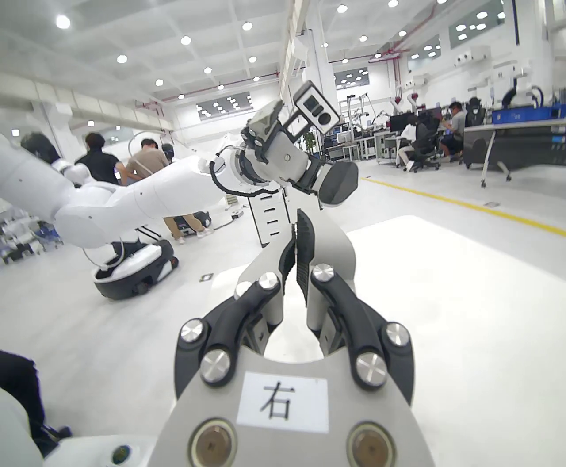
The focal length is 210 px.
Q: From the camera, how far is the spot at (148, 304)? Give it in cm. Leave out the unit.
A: 180.8
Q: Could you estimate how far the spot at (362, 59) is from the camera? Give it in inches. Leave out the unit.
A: 236.2
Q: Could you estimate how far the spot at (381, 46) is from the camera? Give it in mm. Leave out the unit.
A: 5743
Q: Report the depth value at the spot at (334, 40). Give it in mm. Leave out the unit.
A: 5141
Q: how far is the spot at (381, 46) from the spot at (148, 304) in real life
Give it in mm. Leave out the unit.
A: 8091
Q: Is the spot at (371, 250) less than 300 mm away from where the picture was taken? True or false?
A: False.
